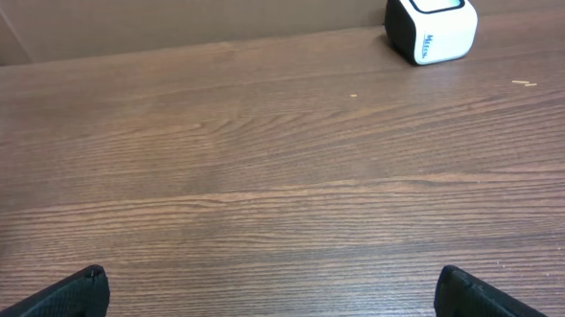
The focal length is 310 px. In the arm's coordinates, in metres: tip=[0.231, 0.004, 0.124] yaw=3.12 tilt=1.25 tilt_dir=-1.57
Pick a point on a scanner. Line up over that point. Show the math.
Scanner: pixel (430, 28)
Where the gripper would land: below the picture
Error right in the picture ≈ 0.215 m
Error up in the picture ≈ 0.388 m
Picture right, in the arm's axes = (cos(yaw), sin(yaw)) = (cos(3.12), sin(3.12)) = (-1.000, 0.022)
Picture up, in the arm's axes = (-sin(yaw), cos(yaw)) = (-0.022, -1.000)
Move = error right × picture right + error up × picture up = 0.215 × (-1.000, 0.022) + 0.388 × (-0.022, -1.000) = (-0.224, -0.383) m
Goal = tip + move = (0.231, 0.004) + (-0.224, -0.383) = (0.007, -0.379) m
Distance to move = √((-0.224)² + (-0.383)²) = 0.444 m
Already lined up (within 0.02 m)? 0.444 ≥ 0.02, so no
